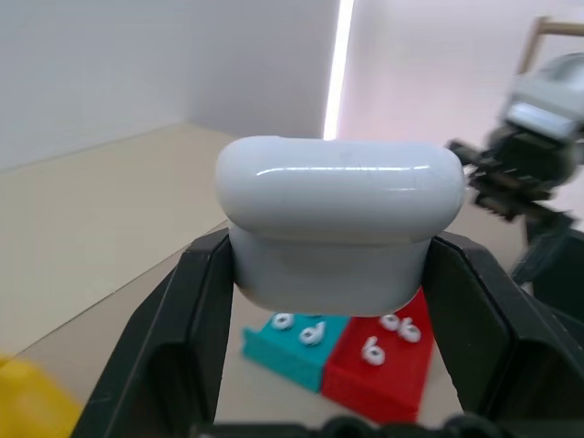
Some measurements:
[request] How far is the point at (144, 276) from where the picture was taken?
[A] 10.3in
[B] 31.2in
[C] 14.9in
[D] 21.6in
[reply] [C] 14.9in
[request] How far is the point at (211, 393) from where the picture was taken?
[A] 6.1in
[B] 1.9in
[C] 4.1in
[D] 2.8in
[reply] [D] 2.8in
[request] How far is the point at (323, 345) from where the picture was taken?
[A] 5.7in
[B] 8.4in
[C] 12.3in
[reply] [C] 12.3in
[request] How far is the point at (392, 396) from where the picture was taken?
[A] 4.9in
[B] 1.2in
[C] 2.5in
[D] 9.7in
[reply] [D] 9.7in
